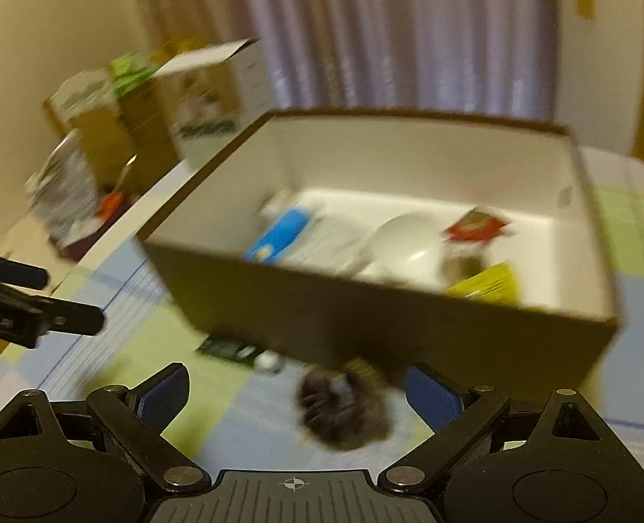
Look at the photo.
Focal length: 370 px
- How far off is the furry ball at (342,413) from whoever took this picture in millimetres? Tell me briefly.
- About 240 millimeters from the camera.
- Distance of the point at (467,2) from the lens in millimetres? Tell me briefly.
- Estimated at 1023 millimeters.
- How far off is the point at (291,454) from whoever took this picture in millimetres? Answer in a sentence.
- The depth is 251 millimeters.
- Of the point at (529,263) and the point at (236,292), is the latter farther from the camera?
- no
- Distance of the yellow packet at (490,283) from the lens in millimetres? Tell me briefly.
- 301 millimeters from the camera.
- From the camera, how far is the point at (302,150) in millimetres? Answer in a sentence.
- It's 450 millimeters away.
